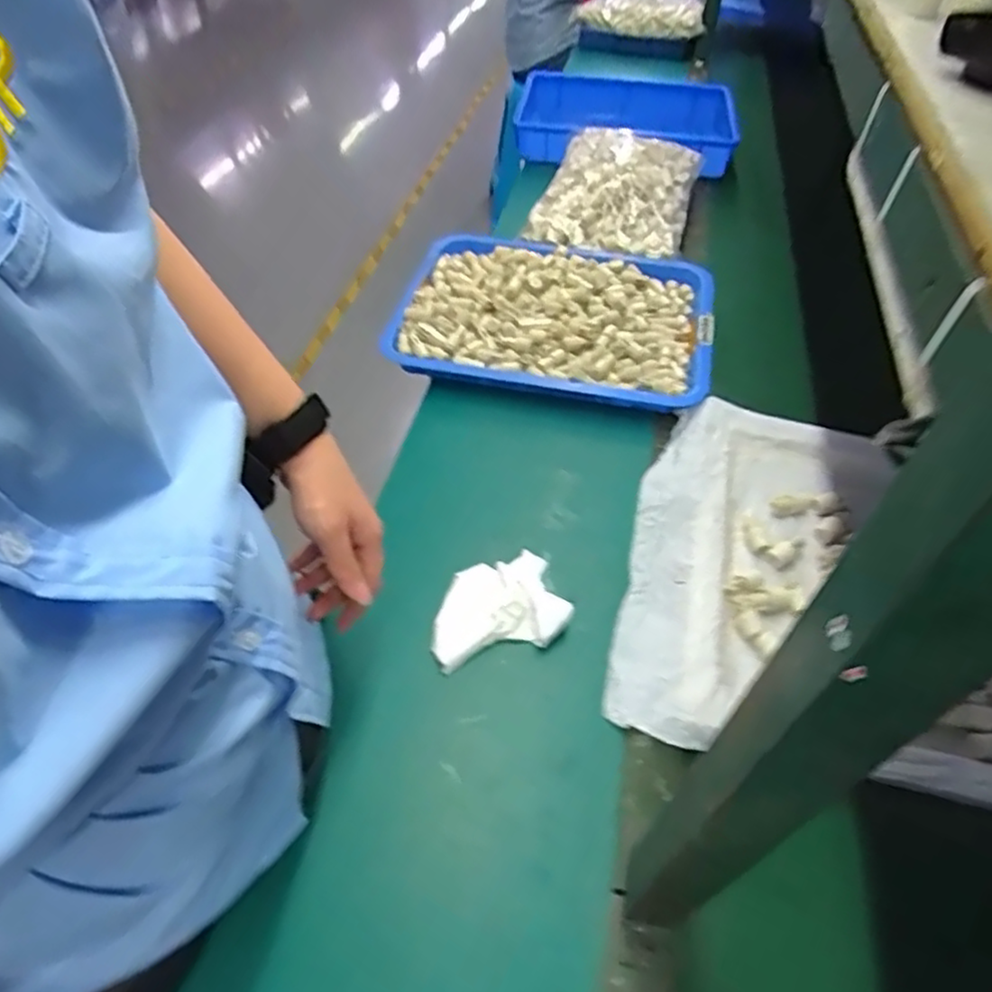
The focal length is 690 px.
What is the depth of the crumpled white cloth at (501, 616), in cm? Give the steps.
Edges: (431, 650), (574, 606)
True span ~ 14.7 cm
Span in pixels = sqrt((574 - 431)**2 + (650 - 606)**2) = 150 px
Depth = focal length * true span / span in pixels = 690 * 14.7 / 150 = 67.6 cm
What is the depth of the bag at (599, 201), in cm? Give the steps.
Edges: (530, 210), (680, 247)
True span ~ 25.7 cm
Span in pixels = sqrt((680 - 530)**2 + (247 - 210)**2) = 154 px
Depth = focal length * true span / span in pixels = 690 * 25.7 / 154 = 115.1 cm
